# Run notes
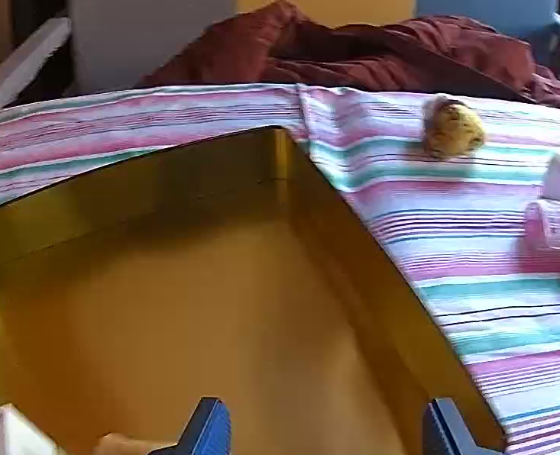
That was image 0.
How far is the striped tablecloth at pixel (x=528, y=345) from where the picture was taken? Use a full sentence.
From the viewpoint of this photo, the striped tablecloth at pixel (x=528, y=345) is 0.262 m away.
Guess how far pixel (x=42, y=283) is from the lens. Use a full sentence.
From where the picture was taken, pixel (x=42, y=283) is about 0.314 m away.
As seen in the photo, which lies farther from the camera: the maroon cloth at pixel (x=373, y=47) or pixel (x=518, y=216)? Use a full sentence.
Of the maroon cloth at pixel (x=373, y=47) and pixel (x=518, y=216), the one farther from the camera is the maroon cloth at pixel (x=373, y=47).
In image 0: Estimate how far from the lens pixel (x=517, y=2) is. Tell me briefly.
The camera is separated from pixel (x=517, y=2) by 0.914 m.
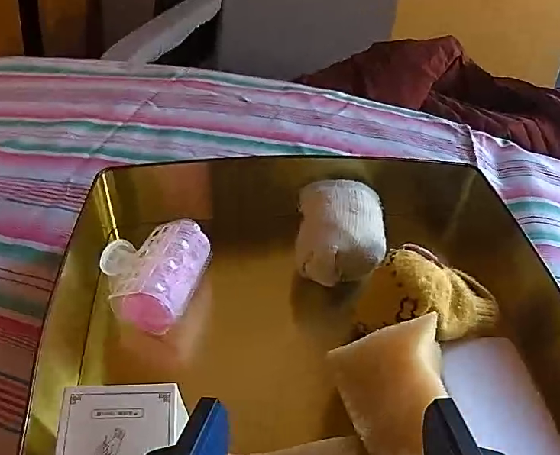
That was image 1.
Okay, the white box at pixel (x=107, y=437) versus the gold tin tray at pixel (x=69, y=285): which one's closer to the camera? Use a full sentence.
For the white box at pixel (x=107, y=437) versus the gold tin tray at pixel (x=69, y=285), closer to the camera is the white box.
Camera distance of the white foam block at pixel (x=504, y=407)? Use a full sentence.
Relative to the camera, the white foam block at pixel (x=504, y=407) sits at a depth of 0.210 m.
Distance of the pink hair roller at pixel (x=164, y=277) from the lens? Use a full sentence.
The camera sees the pink hair roller at pixel (x=164, y=277) at a depth of 0.259 m.
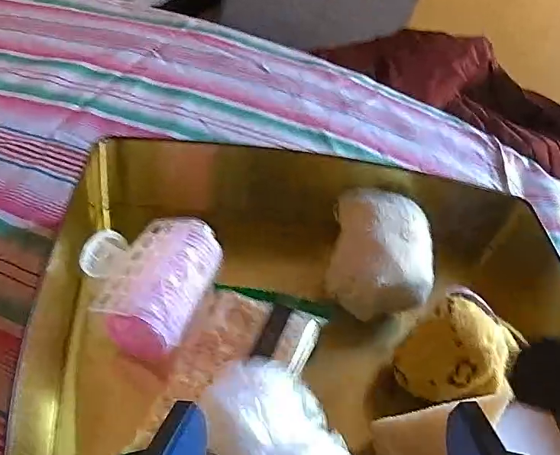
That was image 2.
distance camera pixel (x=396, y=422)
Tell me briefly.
Pixel (x=396, y=422) lies at roughly 0.168 m from the camera.
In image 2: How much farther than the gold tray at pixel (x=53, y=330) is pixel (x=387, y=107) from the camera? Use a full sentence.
Depth-wise, pixel (x=387, y=107) exceeds the gold tray at pixel (x=53, y=330) by 0.255 m.
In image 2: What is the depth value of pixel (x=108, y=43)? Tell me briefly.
Pixel (x=108, y=43) lies at roughly 0.419 m from the camera.
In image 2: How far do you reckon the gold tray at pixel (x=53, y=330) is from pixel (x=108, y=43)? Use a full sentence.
Measured point to point, the gold tray at pixel (x=53, y=330) and pixel (x=108, y=43) are 0.334 m apart.
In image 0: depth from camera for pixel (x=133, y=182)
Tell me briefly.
The scene depth at pixel (x=133, y=182) is 0.341 m.
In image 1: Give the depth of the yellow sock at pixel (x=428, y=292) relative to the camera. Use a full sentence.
The yellow sock at pixel (x=428, y=292) lies at roughly 0.234 m from the camera.
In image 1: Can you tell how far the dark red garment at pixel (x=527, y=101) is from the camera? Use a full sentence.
Along the camera's viewing axis, the dark red garment at pixel (x=527, y=101) is 0.584 m out.
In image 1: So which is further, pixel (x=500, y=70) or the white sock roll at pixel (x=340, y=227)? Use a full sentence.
Between the white sock roll at pixel (x=340, y=227) and pixel (x=500, y=70), the one that lies farther from the camera is pixel (x=500, y=70).
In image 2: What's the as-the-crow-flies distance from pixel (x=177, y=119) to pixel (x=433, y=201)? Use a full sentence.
Taking depth into account, pixel (x=177, y=119) and pixel (x=433, y=201) are 0.199 m apart.
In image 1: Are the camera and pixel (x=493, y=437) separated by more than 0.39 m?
nope
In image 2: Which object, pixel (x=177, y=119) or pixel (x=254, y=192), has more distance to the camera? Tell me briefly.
For pixel (x=177, y=119) versus pixel (x=254, y=192), the deeper object is pixel (x=177, y=119).
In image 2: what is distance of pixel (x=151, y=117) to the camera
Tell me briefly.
Pixel (x=151, y=117) appears at a camera distance of 0.346 m.
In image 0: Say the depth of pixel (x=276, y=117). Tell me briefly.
The camera sees pixel (x=276, y=117) at a depth of 0.469 m.
